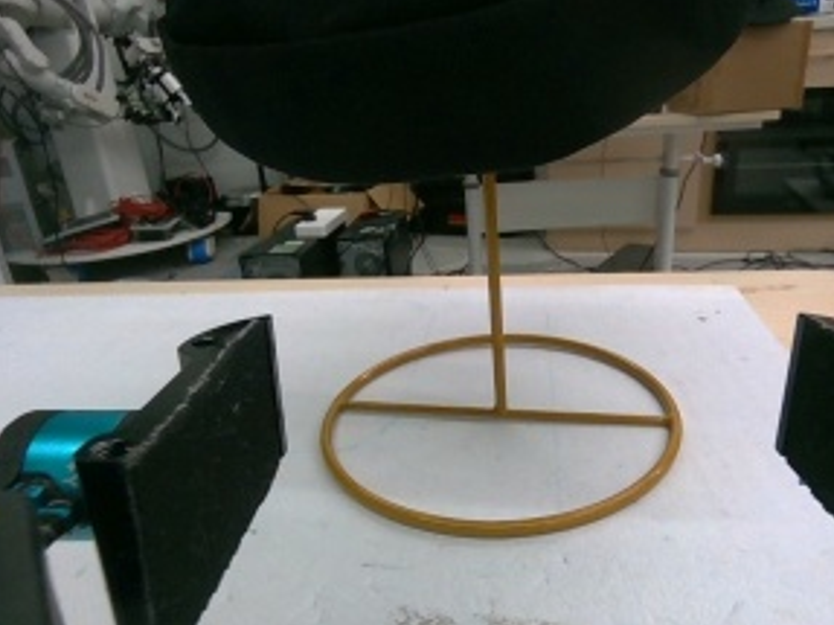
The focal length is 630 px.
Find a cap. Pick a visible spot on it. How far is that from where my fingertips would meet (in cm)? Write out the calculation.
Where the fingertips would meet: pixel (515, 361), depth ≈ 11.2 cm
Cap: pixel (460, 65), depth ≈ 12.8 cm
Forward = object depth - fingertip depth = 12.8 - 11.2 = 1.6 cm
Right of the fingertips ≈ -1.0 cm
Down from the fingertips ≈ -5.9 cm
Total distance = √(forward² + right² + down²) = √(1.6² + (-1.0)² + (-5.9)²) = 6.2 cm
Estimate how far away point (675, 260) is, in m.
2.47
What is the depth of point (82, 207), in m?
2.74
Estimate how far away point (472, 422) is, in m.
0.28
